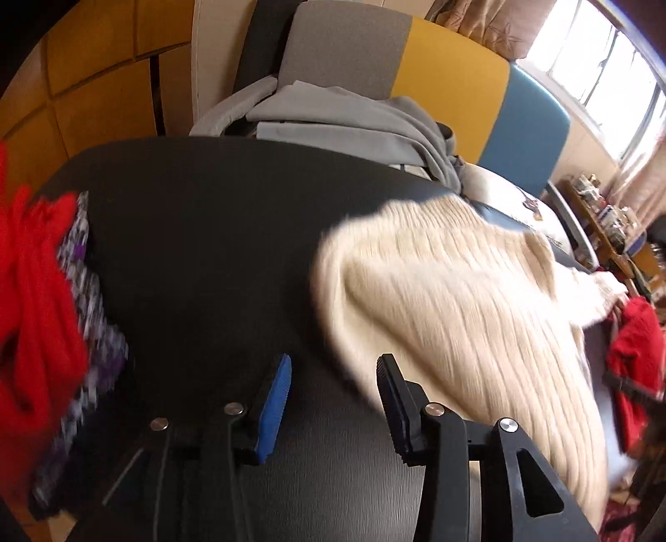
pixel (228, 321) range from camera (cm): 19.2
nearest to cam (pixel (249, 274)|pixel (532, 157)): pixel (249, 274)
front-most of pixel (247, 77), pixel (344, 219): pixel (344, 219)
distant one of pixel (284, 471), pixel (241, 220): pixel (241, 220)
